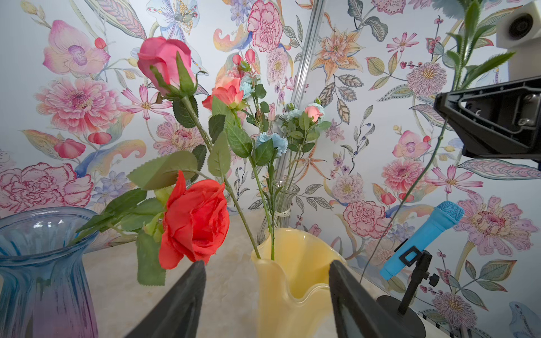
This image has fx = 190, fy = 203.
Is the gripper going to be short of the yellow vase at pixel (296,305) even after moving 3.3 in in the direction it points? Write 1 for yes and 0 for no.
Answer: 0
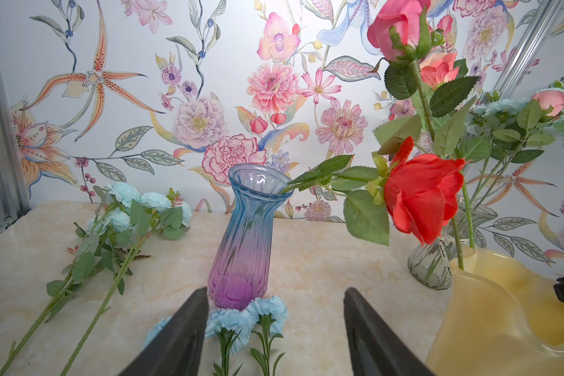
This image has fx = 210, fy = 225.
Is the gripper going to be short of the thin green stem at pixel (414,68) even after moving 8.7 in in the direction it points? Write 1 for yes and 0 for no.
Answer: 0
